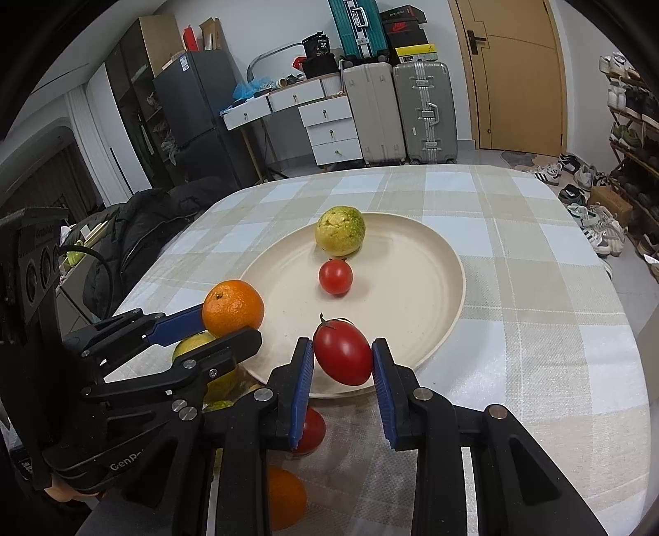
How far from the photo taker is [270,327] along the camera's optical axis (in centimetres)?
21.1

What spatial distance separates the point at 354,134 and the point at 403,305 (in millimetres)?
1636

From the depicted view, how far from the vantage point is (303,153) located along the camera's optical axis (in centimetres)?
202.9

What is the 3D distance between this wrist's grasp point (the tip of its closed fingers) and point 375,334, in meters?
0.058

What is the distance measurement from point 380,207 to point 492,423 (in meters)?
0.304

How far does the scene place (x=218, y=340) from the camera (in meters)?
0.124

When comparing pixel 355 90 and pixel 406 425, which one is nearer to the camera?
pixel 406 425

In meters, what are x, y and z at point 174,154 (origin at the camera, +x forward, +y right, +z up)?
(1.844, -1.662, 1.302)

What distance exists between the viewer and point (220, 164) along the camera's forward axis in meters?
1.779

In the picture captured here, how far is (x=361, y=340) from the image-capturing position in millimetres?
115

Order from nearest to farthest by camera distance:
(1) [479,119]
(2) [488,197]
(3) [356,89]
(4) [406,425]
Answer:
(4) [406,425], (2) [488,197], (3) [356,89], (1) [479,119]

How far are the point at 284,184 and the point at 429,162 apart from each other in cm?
132.7

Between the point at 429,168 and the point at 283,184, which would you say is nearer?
the point at 429,168

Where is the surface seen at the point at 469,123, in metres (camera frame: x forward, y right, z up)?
(1.550, 1.041, 1.320)

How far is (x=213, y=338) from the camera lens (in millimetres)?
160

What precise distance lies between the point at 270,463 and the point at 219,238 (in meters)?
0.357

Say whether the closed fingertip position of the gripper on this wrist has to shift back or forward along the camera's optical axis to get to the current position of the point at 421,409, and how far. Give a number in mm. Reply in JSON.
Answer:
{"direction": "back", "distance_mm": 59}

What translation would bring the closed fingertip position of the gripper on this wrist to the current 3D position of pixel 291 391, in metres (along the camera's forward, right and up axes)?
(-0.049, -0.018, 0.000)

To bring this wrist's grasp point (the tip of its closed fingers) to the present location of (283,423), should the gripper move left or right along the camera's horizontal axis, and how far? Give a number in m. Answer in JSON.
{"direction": "left", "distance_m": 0.018}

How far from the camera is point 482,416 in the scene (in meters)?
0.067

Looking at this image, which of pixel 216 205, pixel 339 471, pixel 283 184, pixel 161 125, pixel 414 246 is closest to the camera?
pixel 339 471

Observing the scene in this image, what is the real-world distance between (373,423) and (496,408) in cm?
9.2

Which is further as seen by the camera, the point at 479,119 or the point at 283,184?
the point at 479,119

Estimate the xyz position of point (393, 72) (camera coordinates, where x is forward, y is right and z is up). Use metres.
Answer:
(1.092, 0.315, 1.279)

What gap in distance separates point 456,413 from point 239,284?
0.452 ft

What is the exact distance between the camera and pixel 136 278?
22.14 inches

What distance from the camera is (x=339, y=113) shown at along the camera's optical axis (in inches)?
53.83
